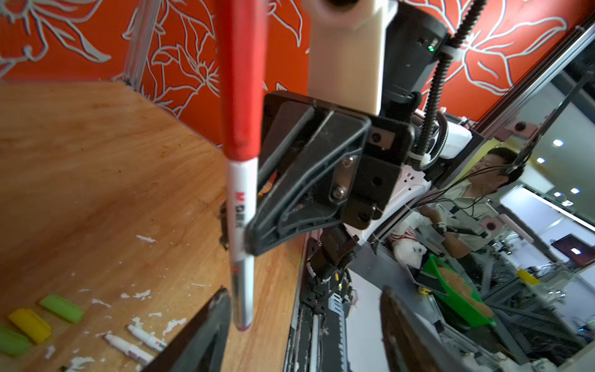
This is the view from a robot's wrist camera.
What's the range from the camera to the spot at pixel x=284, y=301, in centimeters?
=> It's about 42cm away.
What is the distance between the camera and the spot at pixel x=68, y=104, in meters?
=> Looks like 0.47m.
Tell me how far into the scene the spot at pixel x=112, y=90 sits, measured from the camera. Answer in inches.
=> I'd say 23in.
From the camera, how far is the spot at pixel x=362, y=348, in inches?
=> Roughly 18in.
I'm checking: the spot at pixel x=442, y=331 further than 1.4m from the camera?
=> no
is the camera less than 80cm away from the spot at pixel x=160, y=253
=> yes
